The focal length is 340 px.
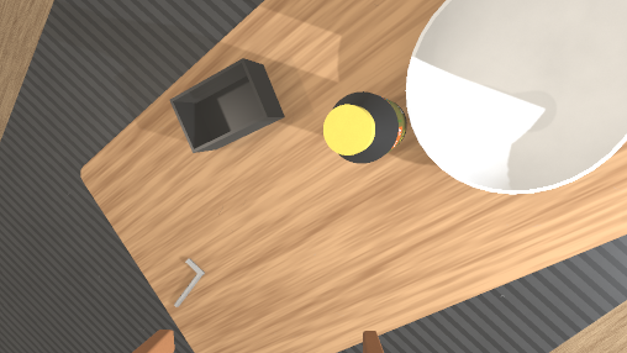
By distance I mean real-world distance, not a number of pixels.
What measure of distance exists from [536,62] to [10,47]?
1895mm

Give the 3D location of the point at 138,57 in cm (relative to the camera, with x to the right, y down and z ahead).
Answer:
(-19.7, -13.4, 41.1)

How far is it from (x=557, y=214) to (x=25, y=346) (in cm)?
78.4

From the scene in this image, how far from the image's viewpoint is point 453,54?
291mm

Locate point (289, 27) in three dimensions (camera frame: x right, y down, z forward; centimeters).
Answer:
(-2.2, -14.5, 34.5)

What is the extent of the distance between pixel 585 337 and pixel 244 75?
1196 mm

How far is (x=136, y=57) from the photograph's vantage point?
1.353 ft

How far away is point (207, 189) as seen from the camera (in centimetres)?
40.8

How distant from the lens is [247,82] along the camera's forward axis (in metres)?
0.366

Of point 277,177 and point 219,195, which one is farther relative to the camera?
point 219,195

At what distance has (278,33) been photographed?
1.148 ft

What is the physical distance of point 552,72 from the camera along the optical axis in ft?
0.891

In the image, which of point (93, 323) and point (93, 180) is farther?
point (93, 323)

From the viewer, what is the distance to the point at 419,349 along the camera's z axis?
35.4 centimetres

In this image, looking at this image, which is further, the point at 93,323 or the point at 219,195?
the point at 93,323

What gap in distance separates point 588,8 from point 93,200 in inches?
22.31

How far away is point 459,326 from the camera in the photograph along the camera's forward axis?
33.5 cm
